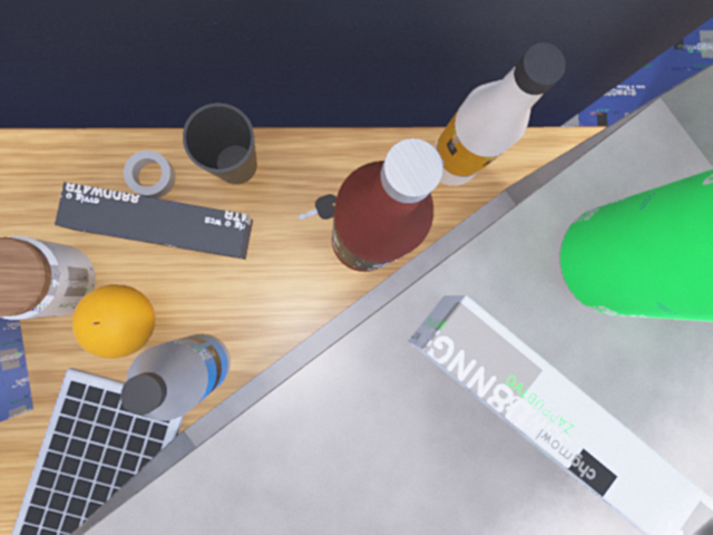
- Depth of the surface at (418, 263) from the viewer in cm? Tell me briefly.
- The depth of the surface at (418, 263) is 53.0 centimeters.
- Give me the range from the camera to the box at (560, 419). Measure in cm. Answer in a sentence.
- Measured from the camera, the box at (560, 419) is 22.8 centimeters away.
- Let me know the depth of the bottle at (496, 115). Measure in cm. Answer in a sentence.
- The camera is separated from the bottle at (496, 115) by 37.9 centimeters.
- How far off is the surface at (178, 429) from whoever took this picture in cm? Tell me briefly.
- The depth at the surface at (178, 429) is 50.7 centimeters.
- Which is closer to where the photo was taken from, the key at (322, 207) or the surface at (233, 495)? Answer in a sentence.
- Between the key at (322, 207) and the surface at (233, 495), the one closer to the camera is the surface at (233, 495).
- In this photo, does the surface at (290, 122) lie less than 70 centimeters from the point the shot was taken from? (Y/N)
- N
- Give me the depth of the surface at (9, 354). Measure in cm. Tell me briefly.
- The depth of the surface at (9, 354) is 48.0 centimeters.
